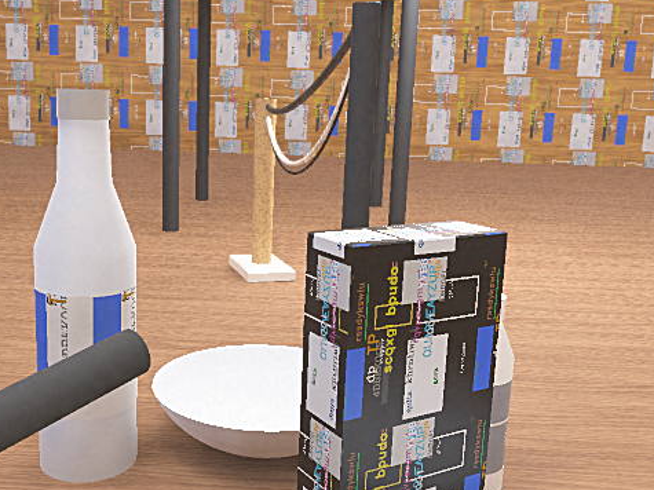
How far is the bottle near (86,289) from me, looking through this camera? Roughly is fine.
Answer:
Roughly 414mm.
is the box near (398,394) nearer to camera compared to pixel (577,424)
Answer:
Yep.
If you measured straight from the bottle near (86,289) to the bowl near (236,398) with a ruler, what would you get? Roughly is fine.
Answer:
Roughly 180mm.
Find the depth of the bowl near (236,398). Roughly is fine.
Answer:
Roughly 554mm.
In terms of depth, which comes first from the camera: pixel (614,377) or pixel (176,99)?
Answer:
Pixel (614,377).
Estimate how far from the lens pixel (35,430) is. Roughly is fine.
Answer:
Roughly 286mm.
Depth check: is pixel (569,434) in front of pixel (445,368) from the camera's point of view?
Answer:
Nope.
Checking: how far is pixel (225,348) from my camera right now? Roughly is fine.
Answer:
Roughly 572mm.
